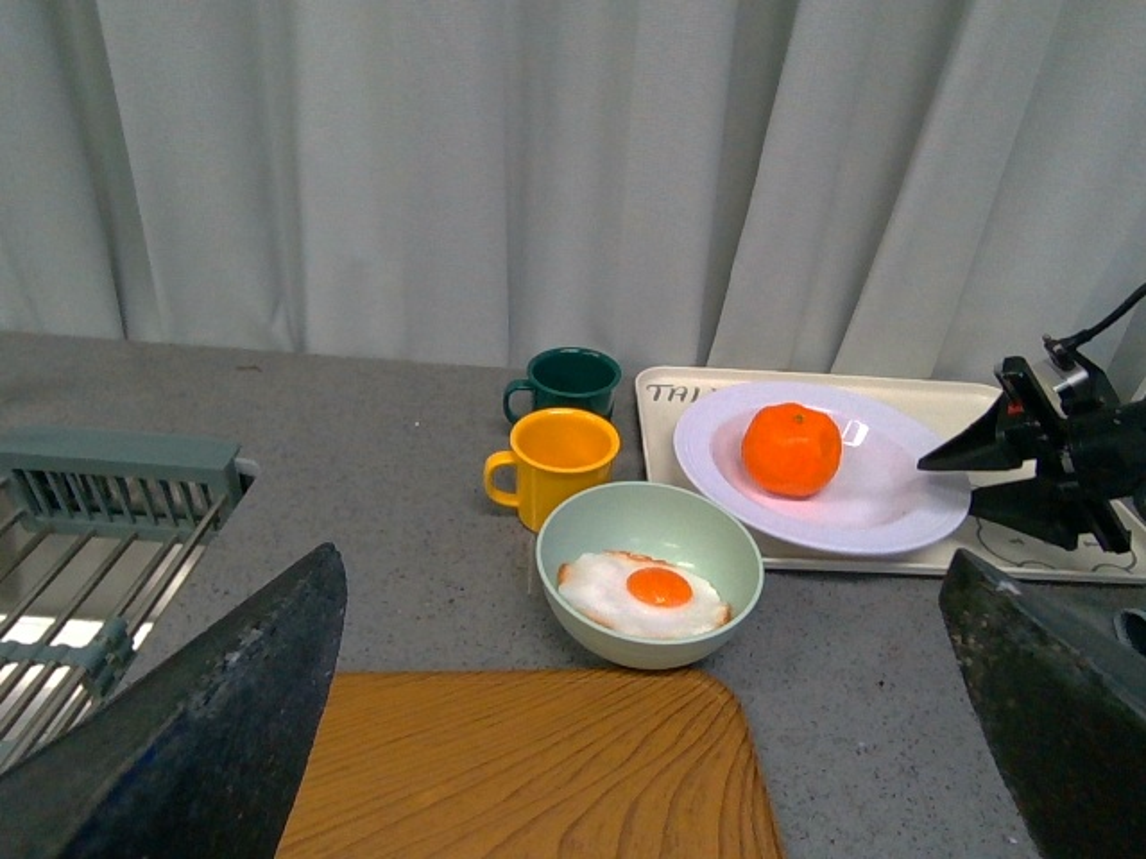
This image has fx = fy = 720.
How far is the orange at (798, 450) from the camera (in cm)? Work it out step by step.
Actual size ≈ 7.2 cm
Edge pixels: (742, 450), (840, 450)
Size in pixels = 840 - 742 = 98 px
Distance from the camera = focal length × actual size / size in pixels = 720 × 7.2 / 98 = 52.9 cm
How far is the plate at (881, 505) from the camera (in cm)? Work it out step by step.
Actual size ≈ 21.9 cm
Edge pixels: (676, 431), (968, 504)
Size in pixels = √((968 - 676)² + (504 - 431)²) = 301 px
Distance from the camera = focal length × actual size / size in pixels = 720 × 21.9 / 301 = 52.4 cm
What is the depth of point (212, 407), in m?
0.645
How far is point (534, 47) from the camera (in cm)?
56.8
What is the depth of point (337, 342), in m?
0.722
